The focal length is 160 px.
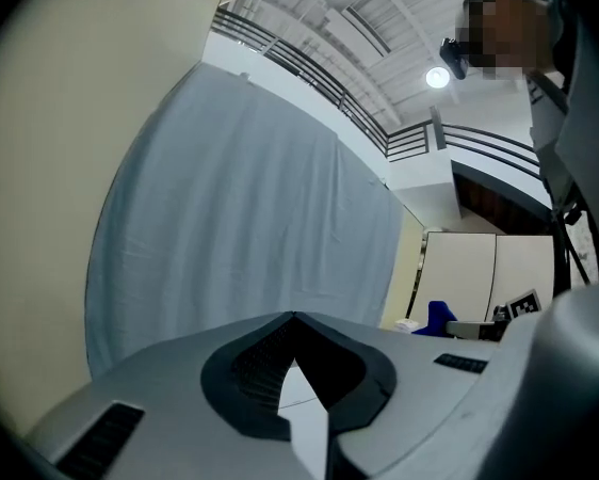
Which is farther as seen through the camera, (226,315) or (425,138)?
(425,138)

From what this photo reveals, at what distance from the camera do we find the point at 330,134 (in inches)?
33.29

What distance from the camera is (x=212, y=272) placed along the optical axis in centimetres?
57.9

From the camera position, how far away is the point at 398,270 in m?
1.456

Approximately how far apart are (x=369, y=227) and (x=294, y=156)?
0.711m

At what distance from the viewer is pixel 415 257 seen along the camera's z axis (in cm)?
170.7

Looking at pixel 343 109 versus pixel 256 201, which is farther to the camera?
pixel 343 109

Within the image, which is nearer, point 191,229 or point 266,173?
point 191,229

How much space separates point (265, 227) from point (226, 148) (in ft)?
1.225

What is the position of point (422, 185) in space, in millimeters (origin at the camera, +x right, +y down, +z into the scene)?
(1876, -803, 2014)

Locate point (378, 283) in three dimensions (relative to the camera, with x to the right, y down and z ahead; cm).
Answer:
(64.9, 36.1, 123.5)

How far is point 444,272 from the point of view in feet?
5.198

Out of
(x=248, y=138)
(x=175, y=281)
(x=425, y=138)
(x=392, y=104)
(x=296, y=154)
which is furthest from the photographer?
(x=392, y=104)

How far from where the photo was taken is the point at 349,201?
3.103 ft

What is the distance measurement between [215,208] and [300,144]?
20.55 inches

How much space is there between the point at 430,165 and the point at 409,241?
1.469 metres

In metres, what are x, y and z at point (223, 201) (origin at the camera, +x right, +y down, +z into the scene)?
(-0.298, -0.149, 0.581)

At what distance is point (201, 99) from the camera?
18.96 inches

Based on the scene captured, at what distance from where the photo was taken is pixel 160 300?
1.584 feet

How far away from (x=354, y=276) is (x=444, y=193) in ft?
7.440

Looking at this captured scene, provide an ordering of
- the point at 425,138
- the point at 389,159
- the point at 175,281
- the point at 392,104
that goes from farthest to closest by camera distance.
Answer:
1. the point at 392,104
2. the point at 389,159
3. the point at 425,138
4. the point at 175,281

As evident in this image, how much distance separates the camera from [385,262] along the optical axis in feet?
4.159

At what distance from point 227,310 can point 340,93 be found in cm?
318.8
